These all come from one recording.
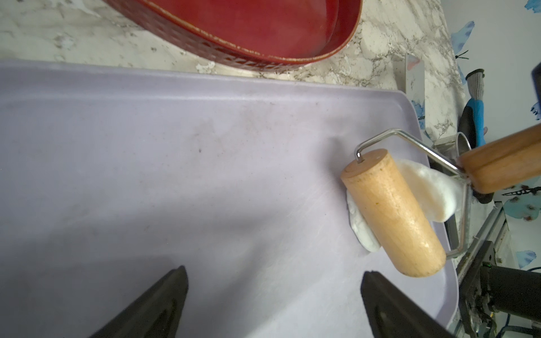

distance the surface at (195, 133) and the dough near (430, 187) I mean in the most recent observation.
approximately 17.5 cm
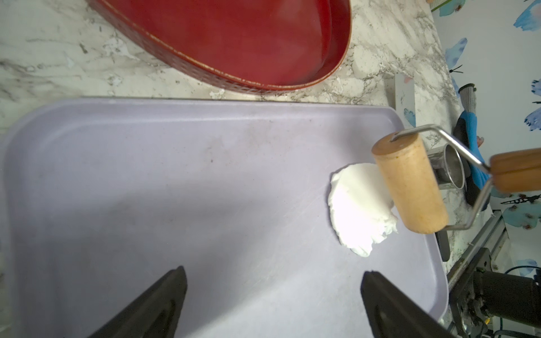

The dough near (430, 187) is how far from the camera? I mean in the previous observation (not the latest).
approximately 14.6 cm
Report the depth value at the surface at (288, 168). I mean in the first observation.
approximately 14.6 cm
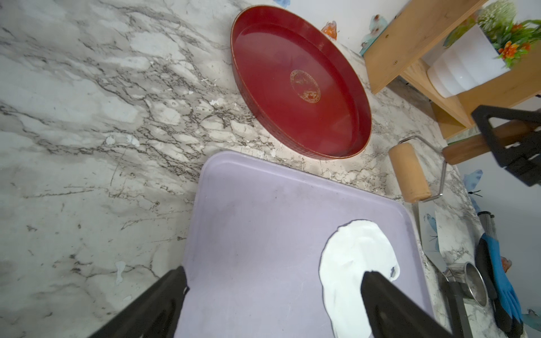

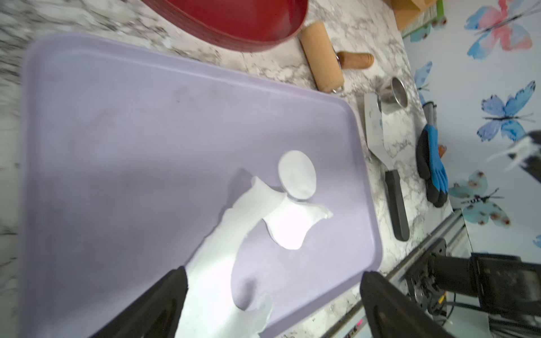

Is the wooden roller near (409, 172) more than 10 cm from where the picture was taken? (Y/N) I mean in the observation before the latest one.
Y
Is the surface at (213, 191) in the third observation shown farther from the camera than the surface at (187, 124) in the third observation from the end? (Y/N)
Y
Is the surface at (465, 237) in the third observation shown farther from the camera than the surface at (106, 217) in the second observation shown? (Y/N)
Y
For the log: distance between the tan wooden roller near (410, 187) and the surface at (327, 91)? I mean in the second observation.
approximately 13.3 cm
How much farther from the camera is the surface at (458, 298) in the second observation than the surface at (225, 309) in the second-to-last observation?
10.4 cm
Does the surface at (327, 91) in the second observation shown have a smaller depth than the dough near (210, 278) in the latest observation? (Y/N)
N
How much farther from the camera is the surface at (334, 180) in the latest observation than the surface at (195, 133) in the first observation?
17.9 cm
